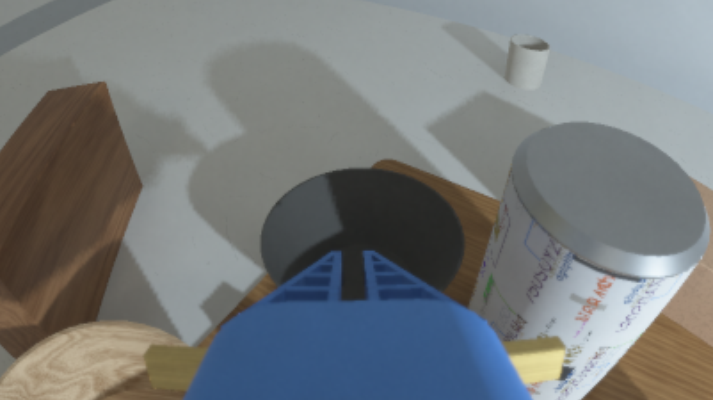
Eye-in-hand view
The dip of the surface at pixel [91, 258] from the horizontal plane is 90°.
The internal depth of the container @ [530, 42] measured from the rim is 3.9 cm.
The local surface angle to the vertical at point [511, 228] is 0°.
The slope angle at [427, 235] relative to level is 62°.
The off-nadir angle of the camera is 47°.
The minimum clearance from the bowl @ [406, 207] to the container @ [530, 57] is 21.8 cm.
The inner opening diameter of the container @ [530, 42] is 3.6 cm.
